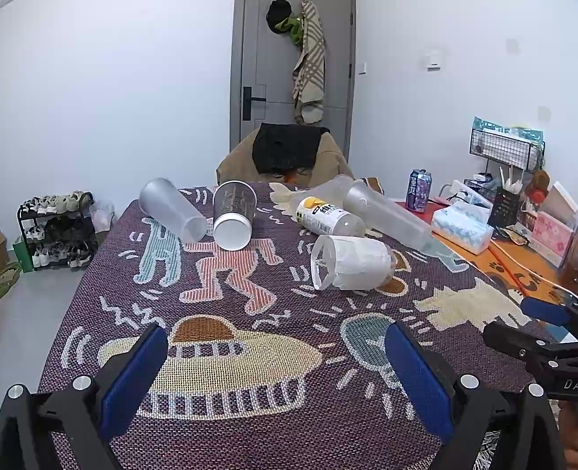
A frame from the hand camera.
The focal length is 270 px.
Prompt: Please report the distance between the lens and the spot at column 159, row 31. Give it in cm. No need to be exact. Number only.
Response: 127

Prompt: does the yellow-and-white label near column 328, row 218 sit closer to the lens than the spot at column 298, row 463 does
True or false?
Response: False

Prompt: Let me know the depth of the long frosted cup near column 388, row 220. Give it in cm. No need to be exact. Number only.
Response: 52

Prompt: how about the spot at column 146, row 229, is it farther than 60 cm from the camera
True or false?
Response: False

